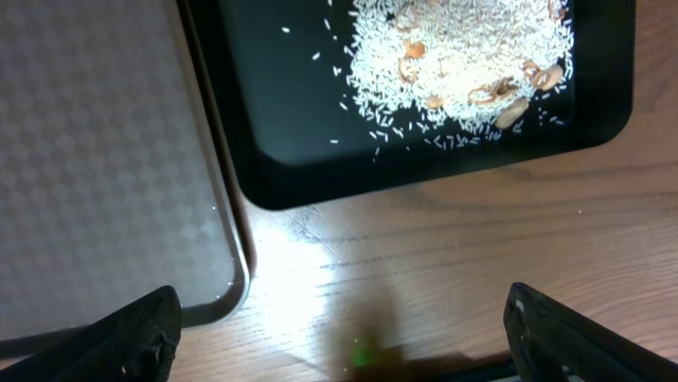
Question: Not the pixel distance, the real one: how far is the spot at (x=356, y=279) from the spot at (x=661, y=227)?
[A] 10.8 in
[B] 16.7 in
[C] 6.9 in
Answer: [A] 10.8 in

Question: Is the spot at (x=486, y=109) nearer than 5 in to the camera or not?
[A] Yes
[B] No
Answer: [B] No

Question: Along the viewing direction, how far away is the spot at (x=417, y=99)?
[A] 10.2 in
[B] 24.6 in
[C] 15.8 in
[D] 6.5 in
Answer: [A] 10.2 in

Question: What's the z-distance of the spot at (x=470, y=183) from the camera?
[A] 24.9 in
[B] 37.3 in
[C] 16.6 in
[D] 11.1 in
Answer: [D] 11.1 in

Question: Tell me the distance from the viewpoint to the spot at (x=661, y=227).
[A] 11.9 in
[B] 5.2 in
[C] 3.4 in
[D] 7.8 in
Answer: [A] 11.9 in

